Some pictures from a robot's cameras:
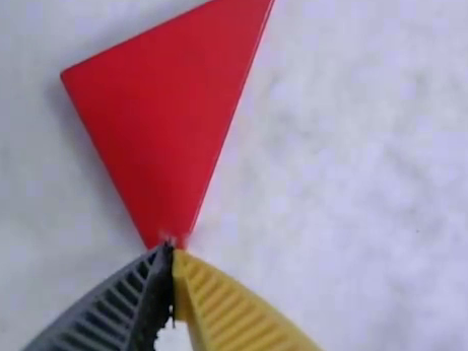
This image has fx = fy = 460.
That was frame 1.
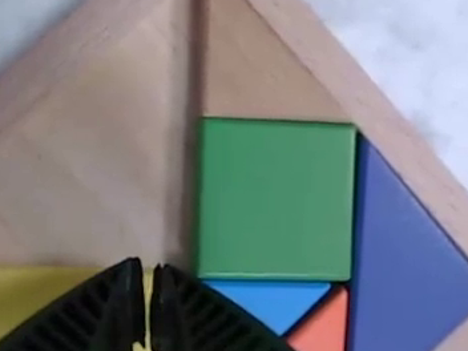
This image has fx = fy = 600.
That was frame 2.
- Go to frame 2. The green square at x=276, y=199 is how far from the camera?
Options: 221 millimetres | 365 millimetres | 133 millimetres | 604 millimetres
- 133 millimetres
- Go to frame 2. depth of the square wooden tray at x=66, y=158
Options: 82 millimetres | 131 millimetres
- 131 millimetres
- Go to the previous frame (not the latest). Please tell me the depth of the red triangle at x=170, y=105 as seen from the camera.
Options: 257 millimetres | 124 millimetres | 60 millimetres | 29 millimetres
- 124 millimetres
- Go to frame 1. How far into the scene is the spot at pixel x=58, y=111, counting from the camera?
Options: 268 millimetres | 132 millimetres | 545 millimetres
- 132 millimetres
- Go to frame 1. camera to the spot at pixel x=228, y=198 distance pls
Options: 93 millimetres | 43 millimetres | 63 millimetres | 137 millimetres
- 137 millimetres
